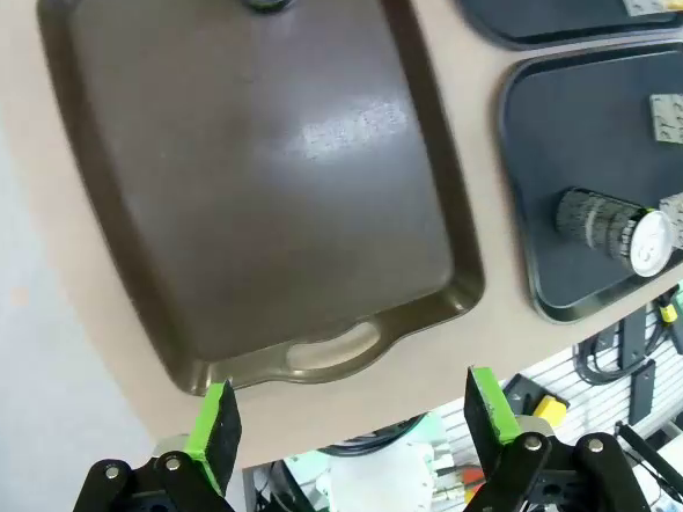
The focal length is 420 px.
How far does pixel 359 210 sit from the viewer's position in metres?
0.338

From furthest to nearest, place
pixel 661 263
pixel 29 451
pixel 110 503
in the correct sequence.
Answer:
pixel 29 451 > pixel 661 263 > pixel 110 503

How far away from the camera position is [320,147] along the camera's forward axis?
31.9 cm

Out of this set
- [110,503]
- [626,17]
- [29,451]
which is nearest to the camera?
[110,503]

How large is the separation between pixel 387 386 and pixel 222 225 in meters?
0.220

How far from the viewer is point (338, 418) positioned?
402 mm

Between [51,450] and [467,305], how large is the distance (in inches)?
20.45

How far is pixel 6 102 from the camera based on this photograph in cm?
26.7

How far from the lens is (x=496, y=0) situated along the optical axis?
11.84 inches

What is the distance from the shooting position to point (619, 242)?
272 millimetres

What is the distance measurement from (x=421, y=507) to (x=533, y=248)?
0.424 m

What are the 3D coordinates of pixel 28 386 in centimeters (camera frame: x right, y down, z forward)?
(-36.2, 14.5, 36.9)

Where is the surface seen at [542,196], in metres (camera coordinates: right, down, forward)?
(0.188, -0.057, 0.358)

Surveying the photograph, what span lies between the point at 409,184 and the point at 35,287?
36.9cm

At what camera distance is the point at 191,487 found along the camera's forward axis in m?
0.082

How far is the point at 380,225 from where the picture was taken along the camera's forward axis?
344 millimetres

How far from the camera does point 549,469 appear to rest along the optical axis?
89 mm

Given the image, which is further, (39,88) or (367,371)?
(367,371)

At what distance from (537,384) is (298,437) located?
1.413ft

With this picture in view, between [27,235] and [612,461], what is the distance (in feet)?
1.408

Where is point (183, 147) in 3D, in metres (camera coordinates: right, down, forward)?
(-0.124, -0.085, 0.305)

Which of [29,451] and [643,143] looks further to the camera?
[29,451]

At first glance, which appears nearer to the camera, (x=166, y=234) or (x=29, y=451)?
(x=166, y=234)
